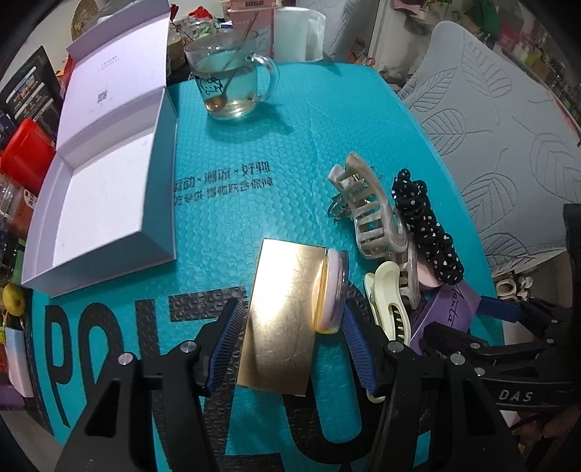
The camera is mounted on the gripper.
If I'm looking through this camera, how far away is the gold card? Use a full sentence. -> The camera sees the gold card at a depth of 0.116 m.
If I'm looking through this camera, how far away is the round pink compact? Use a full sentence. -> The camera sees the round pink compact at a depth of 0.108 m.
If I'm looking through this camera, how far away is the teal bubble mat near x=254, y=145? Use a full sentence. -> The camera sees the teal bubble mat at a depth of 0.228 m.
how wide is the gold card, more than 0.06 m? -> No.
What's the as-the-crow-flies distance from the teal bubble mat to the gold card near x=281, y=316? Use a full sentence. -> Measured in 3D, the distance from the teal bubble mat to the gold card is 0.191 m.
